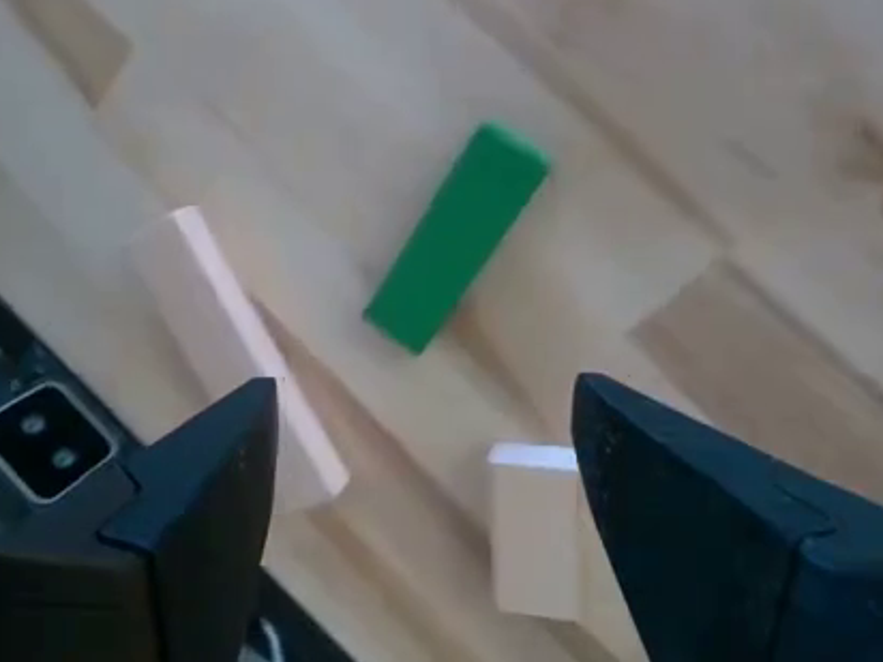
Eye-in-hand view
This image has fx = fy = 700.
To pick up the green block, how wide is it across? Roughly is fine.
1 inch
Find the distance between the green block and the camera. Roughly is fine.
9 inches
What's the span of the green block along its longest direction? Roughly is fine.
3 inches
